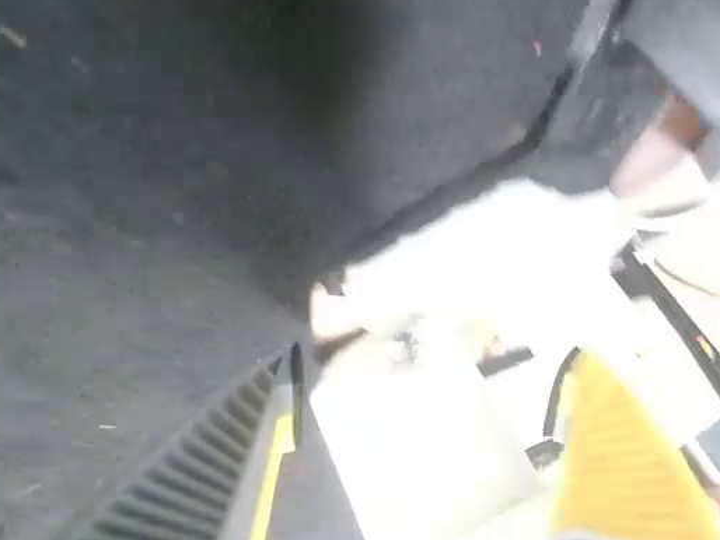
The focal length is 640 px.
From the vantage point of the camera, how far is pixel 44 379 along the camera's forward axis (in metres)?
0.17

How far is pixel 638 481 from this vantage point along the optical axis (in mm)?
89

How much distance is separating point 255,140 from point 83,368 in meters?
0.08

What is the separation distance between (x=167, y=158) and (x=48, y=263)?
0.04m

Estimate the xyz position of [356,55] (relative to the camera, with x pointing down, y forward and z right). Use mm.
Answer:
(-44, 130, -1)

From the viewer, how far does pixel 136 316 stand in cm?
16.7

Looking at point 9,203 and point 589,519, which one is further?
point 9,203

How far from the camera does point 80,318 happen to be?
0.519 ft

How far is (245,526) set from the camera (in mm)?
93

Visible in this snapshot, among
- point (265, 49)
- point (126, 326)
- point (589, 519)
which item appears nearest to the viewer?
point (589, 519)

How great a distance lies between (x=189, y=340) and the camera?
0.18 metres

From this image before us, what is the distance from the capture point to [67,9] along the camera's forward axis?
10.1 cm

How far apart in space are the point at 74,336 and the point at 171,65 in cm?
8.1

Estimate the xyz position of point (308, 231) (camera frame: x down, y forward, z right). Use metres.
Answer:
(-0.010, 0.169, -0.014)

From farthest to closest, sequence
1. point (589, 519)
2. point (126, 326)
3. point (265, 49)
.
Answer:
point (126, 326)
point (265, 49)
point (589, 519)

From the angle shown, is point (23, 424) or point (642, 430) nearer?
point (642, 430)

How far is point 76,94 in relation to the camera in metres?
0.11

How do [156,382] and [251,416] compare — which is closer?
[251,416]

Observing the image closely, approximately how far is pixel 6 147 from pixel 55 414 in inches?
3.84

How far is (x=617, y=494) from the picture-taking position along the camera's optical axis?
0.288ft

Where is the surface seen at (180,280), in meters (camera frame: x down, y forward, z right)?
(0.003, 0.162, -0.046)

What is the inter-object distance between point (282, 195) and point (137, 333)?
0.06 metres
